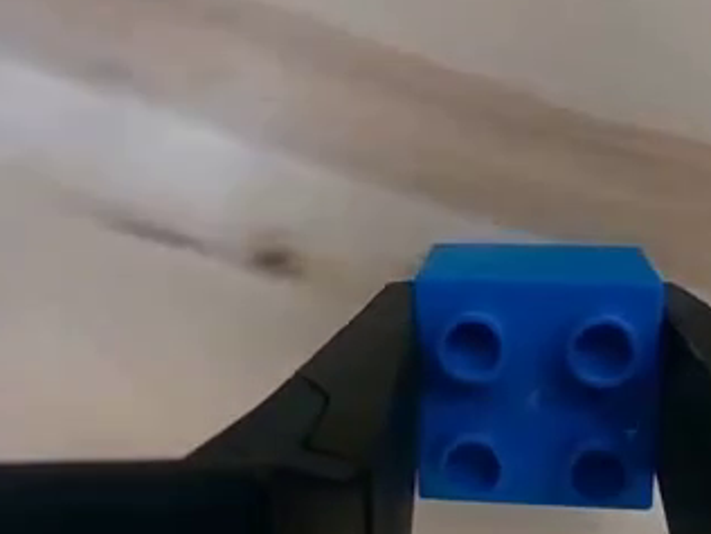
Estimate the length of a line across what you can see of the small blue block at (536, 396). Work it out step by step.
Real span ~ 3.2 cm
Opposite edges: (533, 504), (541, 245)
Span in the image = sqrt((541 - 533)**2 + (504 - 245)**2) = 259 px
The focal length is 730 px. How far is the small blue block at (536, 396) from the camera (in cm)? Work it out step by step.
Distance = focal length * real span / span in the image = 730 * 3.2 / 259 = 9.0 cm
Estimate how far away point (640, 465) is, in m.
0.089
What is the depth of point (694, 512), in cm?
7.9
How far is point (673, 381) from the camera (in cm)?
8.4
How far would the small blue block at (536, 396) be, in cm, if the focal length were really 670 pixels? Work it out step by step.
Distance = focal length * real span / span in the image = 670 * 3.2 / 259 = 8.3 cm
